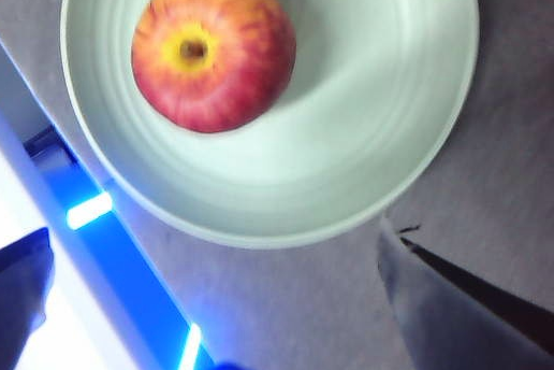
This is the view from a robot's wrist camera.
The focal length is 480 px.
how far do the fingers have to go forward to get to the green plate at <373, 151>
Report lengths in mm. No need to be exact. Approx. 116 millimeters.
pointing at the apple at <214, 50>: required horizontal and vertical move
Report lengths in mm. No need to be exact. Left: 2 millimeters / up: 39 millimeters.
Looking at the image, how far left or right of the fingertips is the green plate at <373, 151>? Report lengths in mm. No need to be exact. Right: 80 millimeters.
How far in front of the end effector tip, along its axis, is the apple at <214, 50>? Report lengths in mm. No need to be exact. Approx. 81 millimeters.
